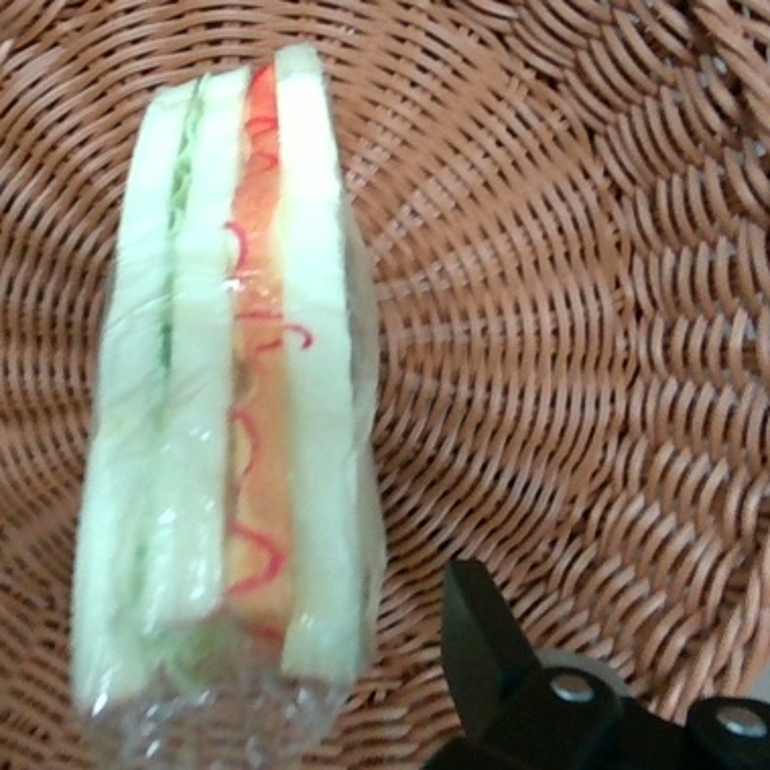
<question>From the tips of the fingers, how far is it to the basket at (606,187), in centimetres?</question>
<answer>The gap is 14.8 centimetres.</answer>
